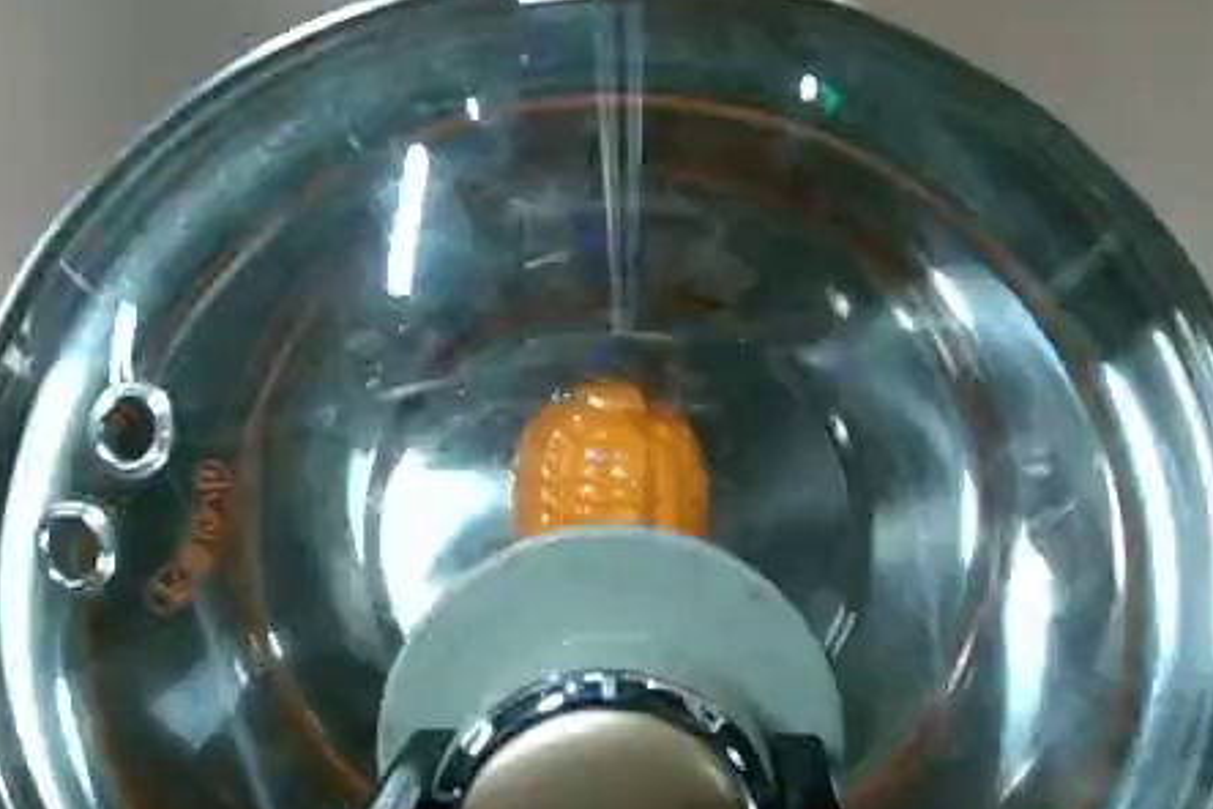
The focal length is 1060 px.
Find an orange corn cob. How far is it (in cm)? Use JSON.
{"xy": [610, 465], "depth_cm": 22.1}
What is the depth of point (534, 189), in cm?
19.7
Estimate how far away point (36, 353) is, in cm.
17.7
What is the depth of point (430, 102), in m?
0.182
